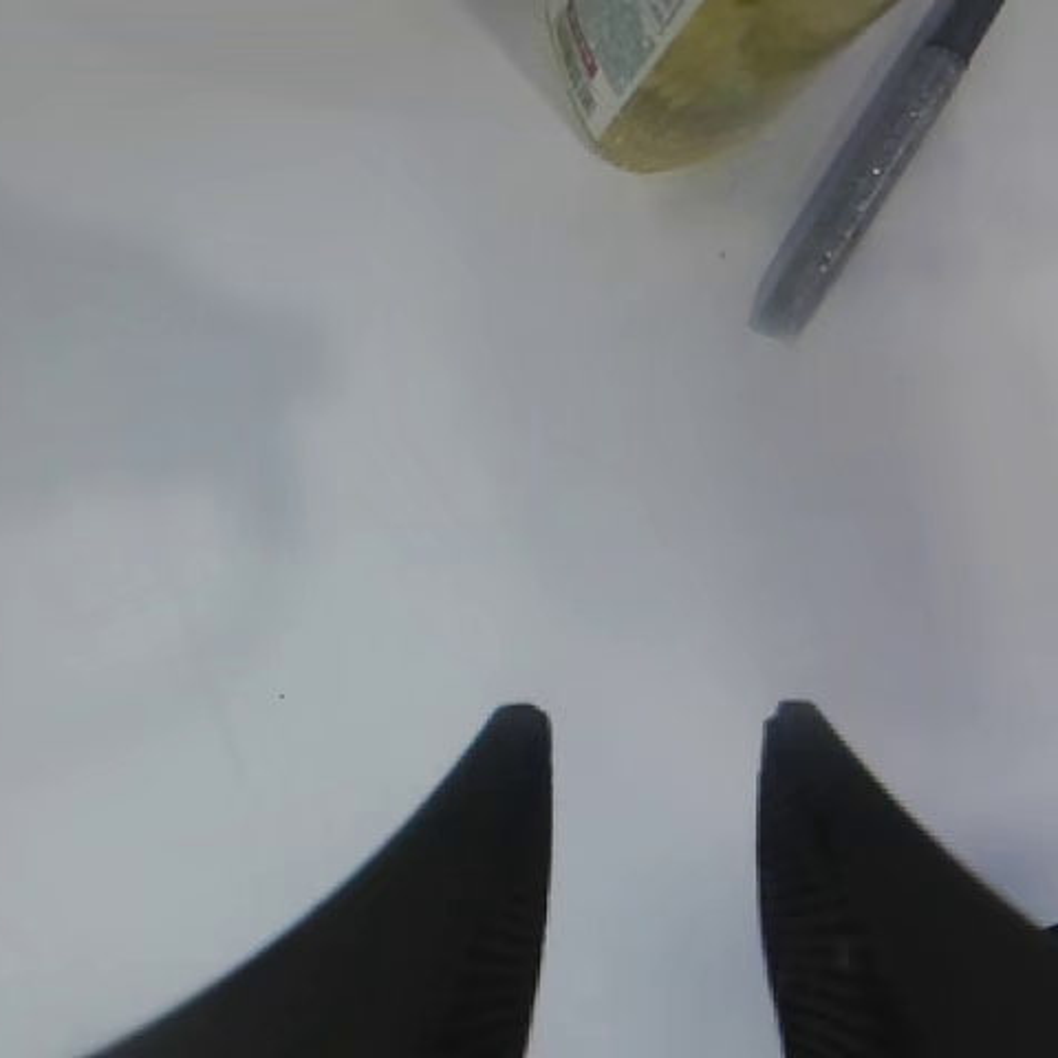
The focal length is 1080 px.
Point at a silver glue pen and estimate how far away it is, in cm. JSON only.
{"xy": [854, 188], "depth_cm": 32.0}
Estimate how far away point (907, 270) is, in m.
0.331
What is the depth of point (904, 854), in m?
0.086
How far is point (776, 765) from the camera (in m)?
0.105
